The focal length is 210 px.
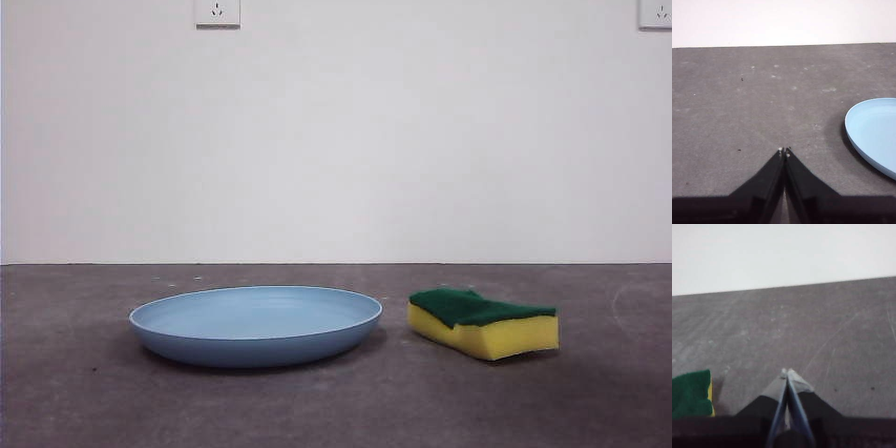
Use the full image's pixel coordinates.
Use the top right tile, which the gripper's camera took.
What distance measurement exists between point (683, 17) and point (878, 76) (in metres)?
0.614

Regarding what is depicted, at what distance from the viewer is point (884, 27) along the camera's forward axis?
798mm

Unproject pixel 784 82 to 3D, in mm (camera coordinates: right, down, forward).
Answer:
(2, -72, 509)

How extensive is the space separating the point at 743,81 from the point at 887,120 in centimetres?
32.0

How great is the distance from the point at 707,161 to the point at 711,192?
0.051 m

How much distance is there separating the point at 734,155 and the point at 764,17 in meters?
0.565

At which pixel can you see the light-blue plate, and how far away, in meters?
[893, 135], 0.334 meters

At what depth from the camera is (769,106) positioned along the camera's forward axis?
0.409 m

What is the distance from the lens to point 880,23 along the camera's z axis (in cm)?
78.8

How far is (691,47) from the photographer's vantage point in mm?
727

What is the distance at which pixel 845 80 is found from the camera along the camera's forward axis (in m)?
0.523

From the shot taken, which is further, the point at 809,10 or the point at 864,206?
the point at 809,10

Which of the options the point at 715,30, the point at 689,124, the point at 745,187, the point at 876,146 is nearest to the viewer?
the point at 745,187

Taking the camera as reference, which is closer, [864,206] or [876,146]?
[864,206]

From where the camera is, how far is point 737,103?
418 millimetres

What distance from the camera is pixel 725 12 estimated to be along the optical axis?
2.263ft

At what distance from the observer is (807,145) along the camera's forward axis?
1.048 ft

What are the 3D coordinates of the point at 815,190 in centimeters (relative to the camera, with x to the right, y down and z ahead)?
(1.2, 3.0, 8.2)
